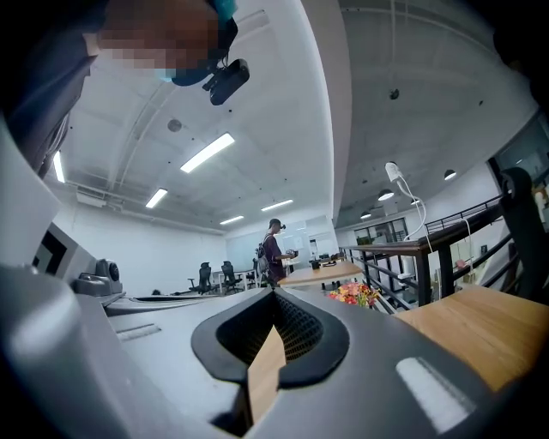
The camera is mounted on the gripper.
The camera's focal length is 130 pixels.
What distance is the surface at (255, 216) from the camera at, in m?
I'd say 6.00 m.

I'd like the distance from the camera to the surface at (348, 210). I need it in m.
5.52 m from the camera.

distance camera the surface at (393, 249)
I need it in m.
That's 0.63 m.

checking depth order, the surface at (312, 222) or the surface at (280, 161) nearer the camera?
The surface at (280, 161) is nearer.

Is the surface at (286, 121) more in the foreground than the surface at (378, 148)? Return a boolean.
true

